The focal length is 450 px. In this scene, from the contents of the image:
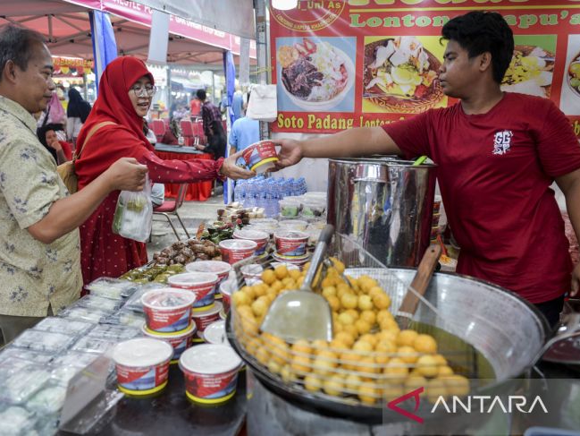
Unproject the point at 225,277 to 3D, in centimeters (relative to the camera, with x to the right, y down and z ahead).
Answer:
(-25, 23, 176)

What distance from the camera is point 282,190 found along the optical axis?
3.47 metres

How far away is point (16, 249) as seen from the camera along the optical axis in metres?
1.76

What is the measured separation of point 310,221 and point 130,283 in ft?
4.34

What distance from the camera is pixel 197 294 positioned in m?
1.51

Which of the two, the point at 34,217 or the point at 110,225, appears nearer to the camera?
the point at 34,217

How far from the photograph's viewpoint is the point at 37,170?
1614mm

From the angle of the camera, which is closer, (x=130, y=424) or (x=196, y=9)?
(x=130, y=424)

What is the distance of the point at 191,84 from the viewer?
22.3 m

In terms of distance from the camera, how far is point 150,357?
124cm

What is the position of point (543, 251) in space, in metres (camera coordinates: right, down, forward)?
(1.07, 0.14, 1.93)

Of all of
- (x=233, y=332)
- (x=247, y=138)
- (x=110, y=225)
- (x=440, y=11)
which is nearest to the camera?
(x=233, y=332)

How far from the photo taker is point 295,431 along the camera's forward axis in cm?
89

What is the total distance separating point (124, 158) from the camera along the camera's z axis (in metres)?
1.83

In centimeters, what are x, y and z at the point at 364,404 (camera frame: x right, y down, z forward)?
(13, 33, 81)

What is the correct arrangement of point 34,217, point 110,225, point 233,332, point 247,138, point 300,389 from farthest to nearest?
point 247,138, point 110,225, point 34,217, point 233,332, point 300,389

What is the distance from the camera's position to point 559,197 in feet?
10.8

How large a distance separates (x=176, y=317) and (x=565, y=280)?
1654 millimetres

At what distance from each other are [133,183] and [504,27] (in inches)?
65.8

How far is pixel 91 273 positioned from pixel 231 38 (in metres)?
7.91

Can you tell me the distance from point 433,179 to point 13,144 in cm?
156

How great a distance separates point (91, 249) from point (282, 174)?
167cm

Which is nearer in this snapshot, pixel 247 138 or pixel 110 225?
pixel 110 225
